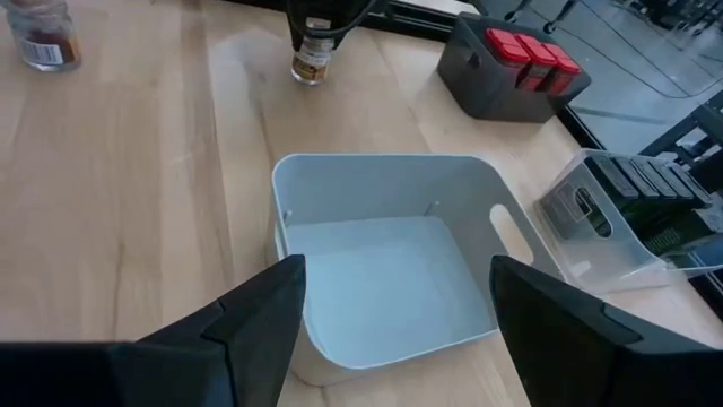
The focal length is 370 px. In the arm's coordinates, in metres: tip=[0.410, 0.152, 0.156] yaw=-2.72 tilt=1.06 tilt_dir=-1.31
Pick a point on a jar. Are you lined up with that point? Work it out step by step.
Jar: pixel (51, 43)
Spot straight below the gripper: (325, 372)
Gap right in the image ≈ -0.242 m
Gap up in the image ≈ 0.232 m
Image right, in the arm's axes = (cos(yaw), sin(yaw)) = (cos(-2.72), sin(-2.72)) = (-0.912, -0.409)
Image up, in the arm's axes = (-sin(yaw), cos(yaw)) = (0.409, -0.912)
Move = gap right × image right + gap up × image up = -0.242 × (-0.912, -0.409) + 0.232 × (0.409, -0.912) = (0.316, -0.113) m
Goal = tip + move = (0.410, 0.152) + (0.316, -0.113) = (0.726, 0.039) m
Distance to move = √(0.316² + (-0.113)²) = 0.336 m
Lined up (within 0.02 m)? 0.336 ≥ 0.02, so no
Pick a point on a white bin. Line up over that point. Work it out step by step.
White bin: pixel (382, 215)
Spot straight below the gripper: (325, 372)
Gap right in the image ≈ 0.051 m
Gap up in the image ≈ 0.149 m
Image right, in the arm's axes = (cos(yaw), sin(yaw)) = (cos(-2.72), sin(-2.72)) = (-0.912, -0.409)
Image up, in the arm's axes = (-sin(yaw), cos(yaw)) = (0.409, -0.912)
Move = gap right × image right + gap up × image up = 0.051 × (-0.912, -0.409) + 0.149 × (0.409, -0.912) = (0.014, -0.157) m
Goal = tip + move = (0.410, 0.152) + (0.014, -0.157) = (0.424, -0.005) m
Distance to move = √(0.014² + (-0.157)²) = 0.158 m
Lined up to begin with (within 0.02 m)? 0.158 ≥ 0.02, so no
